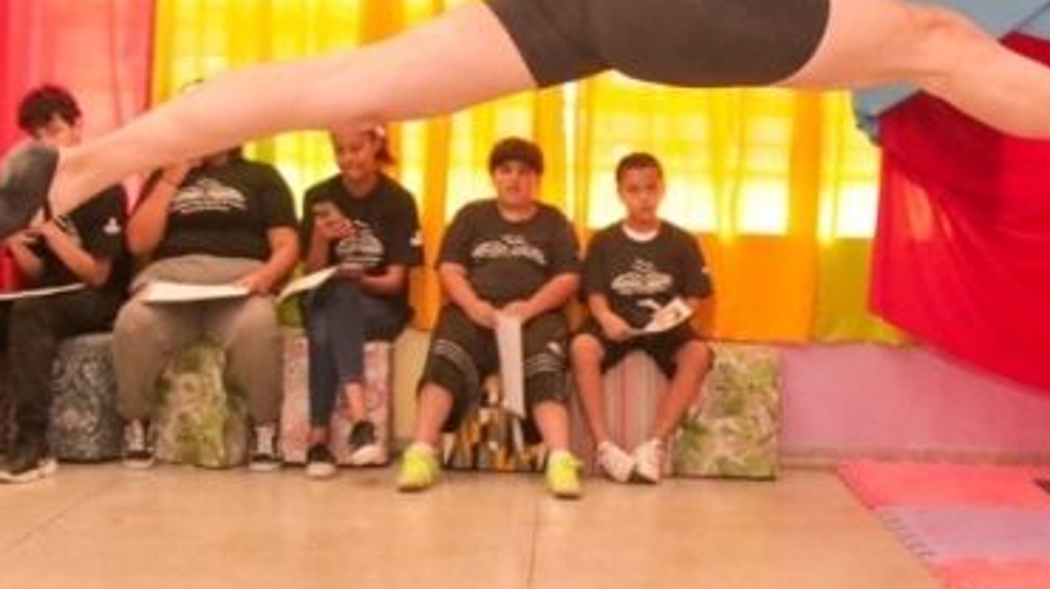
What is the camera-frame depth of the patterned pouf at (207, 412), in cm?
545.7
